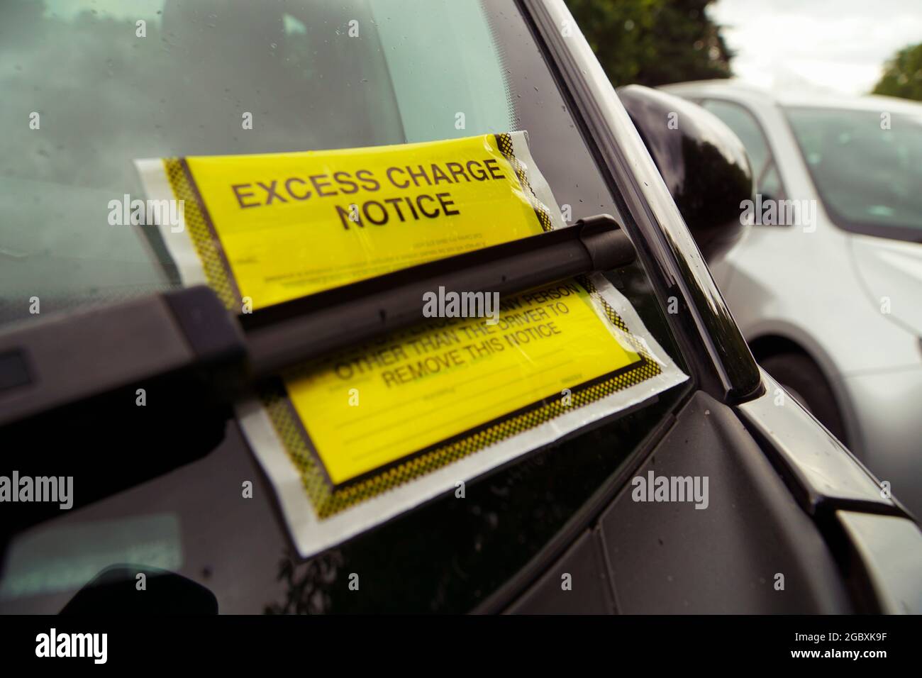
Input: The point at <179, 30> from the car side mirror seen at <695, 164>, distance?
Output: ~46.9 centimeters
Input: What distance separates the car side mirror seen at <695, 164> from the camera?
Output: ~77.6 centimeters
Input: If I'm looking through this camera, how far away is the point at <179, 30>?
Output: ~58.5 centimeters
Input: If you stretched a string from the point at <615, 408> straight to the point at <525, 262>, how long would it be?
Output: ~11.2 centimeters
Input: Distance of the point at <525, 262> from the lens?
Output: ~52.5 centimeters
